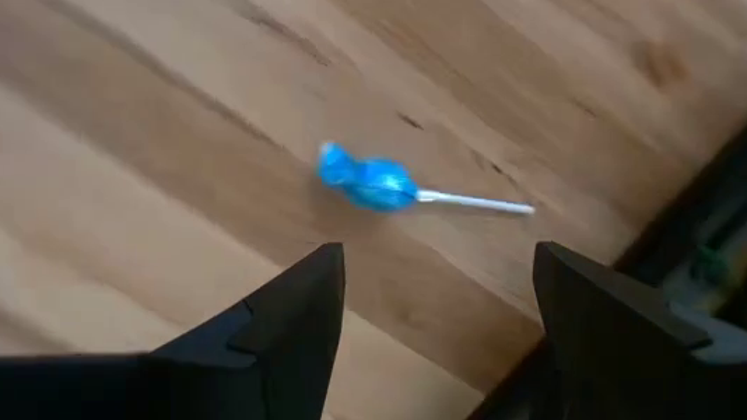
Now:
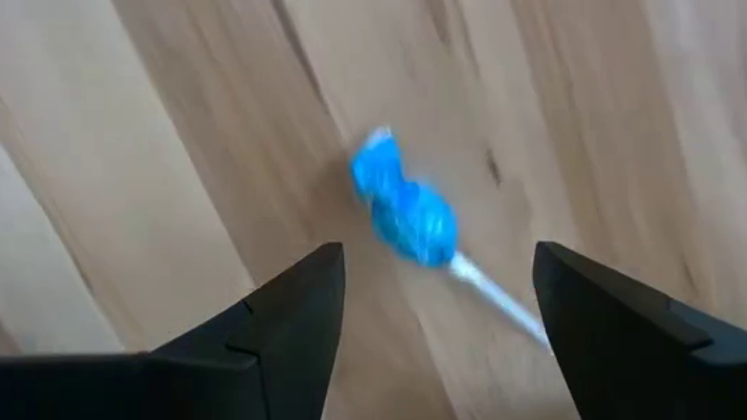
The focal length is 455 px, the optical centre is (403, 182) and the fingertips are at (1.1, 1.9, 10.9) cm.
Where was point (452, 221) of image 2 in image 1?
[403, 170]
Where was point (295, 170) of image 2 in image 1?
[287, 197]
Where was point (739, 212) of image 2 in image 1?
[589, 47]
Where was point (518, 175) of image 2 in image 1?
[434, 120]
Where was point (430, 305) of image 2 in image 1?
[425, 230]
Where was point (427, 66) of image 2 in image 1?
[328, 86]
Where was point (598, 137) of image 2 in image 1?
[466, 64]
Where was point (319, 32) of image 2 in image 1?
[251, 108]
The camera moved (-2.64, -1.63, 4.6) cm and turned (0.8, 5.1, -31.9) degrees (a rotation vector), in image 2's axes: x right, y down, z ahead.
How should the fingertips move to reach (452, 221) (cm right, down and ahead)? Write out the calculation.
Match in image 1: (403, 170)
Lens distortion: small
With the camera's turn undone = (403, 170) rotated by (-0.8, -5.1, 31.9) degrees = (369, 167)
Disparity in x = 369 − 452 = -83 px
Pixels from centre = 369 − 403 = -34 px
Depth = (focal length × move right − pixels from centre × move ahead) / disparity = (455 × (-2.64) − (-34) × 4.6) / (-83) = (-1201.2 − (-156.4)) / (-83) = -1044.8 / (-83) = 12.6 cm
Right of the camera = (x − centre x) × depth / focal length = (452 − 403) × 12.6 / 455 = 1.4 cm
Down from the camera = (y − centre y) × depth / focal length = (221 − 182) × 12.6 / 455 = 1.1 cm
From the fingertips = (right, down, depth) − fingertips = (1.4, 1.1, 12.6) − (1.1, 1.9, 10.9) = (0.3, -0.8, 1.7) cm
If I closed now, would that point be between the fingertips? no
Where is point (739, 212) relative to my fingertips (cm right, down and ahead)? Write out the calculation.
Match in image 1: (589, 47)
Lens distortion: small
With the camera's turn undone = (589, 47) rotated by (-0.8, -5.1, 31.9) degrees = (584, 162)
Disparity in x = 584 − 739 = -155 px
Pixels from centre = 584 − 403 = 181 px
Depth = (focal length × move right − pixels from centre × move ahead) / disparity = (455 × (-2.64) − 181 × 4.6) / (-155) = (-1201.2 − 832.6) / (-155) = -2033.8 / (-155) = 13.1 cm
Right of the camera = (x − centre x) × depth / focal length = (739 − 403) × 13.1 / 455 = 9.7 cm
Down from the camera = (y − centre y) × depth / focal length = (212 − 182) × 13.1 / 455 = 0.9 cm
From the fingertips = (right, down, depth) − fingertips = (9.7, 0.9, 13.1) − (1.1, 1.9, 10.9) = (8.6, -1.0, 2.2) cm
If I closed now, would that point be between the fingertips? no
